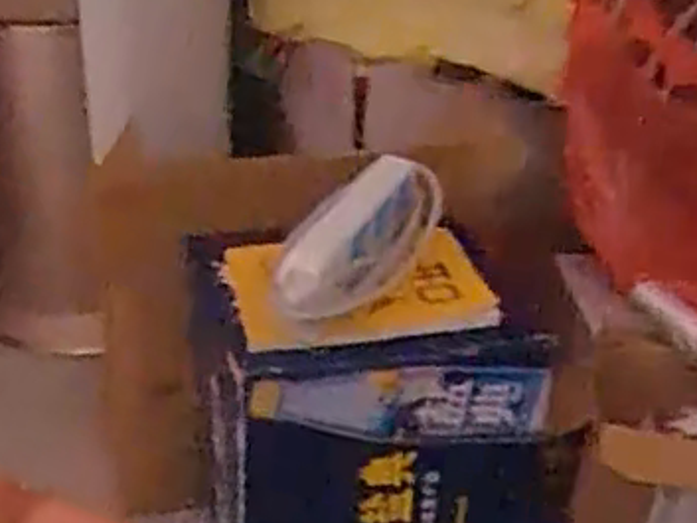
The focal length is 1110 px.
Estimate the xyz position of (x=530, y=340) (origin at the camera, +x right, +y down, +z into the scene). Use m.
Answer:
(0.142, 0.062, 0.899)

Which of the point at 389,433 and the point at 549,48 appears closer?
the point at 389,433

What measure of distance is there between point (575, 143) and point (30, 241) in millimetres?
690

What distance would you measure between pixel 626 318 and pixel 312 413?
0.382 meters

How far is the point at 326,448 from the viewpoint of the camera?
88.5 centimetres

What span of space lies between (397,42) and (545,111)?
0.198m

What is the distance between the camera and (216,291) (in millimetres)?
943

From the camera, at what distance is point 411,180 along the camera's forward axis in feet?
3.131

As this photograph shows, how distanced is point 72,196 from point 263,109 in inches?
11.20

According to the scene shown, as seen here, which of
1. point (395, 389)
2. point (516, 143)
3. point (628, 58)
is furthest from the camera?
point (516, 143)

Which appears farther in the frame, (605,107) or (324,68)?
(324,68)

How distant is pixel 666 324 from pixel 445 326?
0.289 metres

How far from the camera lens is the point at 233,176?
4.170 ft

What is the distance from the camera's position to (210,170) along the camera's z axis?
4.215 ft

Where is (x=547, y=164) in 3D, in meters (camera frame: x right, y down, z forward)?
(0.233, -0.115, 1.334)

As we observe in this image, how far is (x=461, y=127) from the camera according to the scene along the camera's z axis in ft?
4.534

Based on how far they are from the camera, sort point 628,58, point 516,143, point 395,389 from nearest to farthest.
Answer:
1. point 395,389
2. point 628,58
3. point 516,143

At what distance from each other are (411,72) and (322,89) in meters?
0.114

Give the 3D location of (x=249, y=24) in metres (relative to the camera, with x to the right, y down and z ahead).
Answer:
(-0.130, -0.311, 1.435)

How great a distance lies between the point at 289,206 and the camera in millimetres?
1250

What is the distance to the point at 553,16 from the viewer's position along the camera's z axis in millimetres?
1251

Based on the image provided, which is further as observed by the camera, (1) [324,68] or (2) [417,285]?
(1) [324,68]

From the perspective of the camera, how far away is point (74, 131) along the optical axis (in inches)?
52.89
